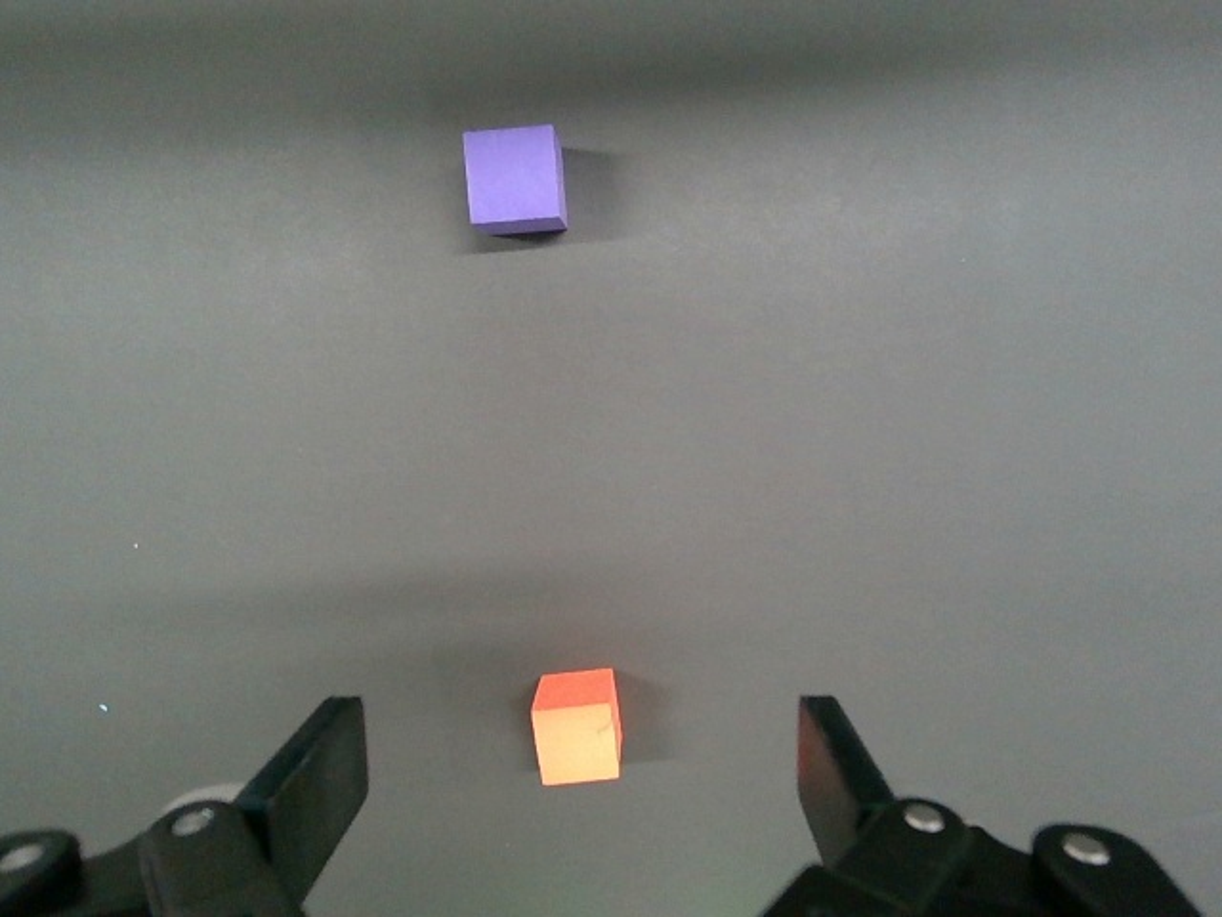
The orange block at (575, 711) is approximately 6.6 centimeters in width.
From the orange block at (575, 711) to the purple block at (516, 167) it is 39.2 centimeters.
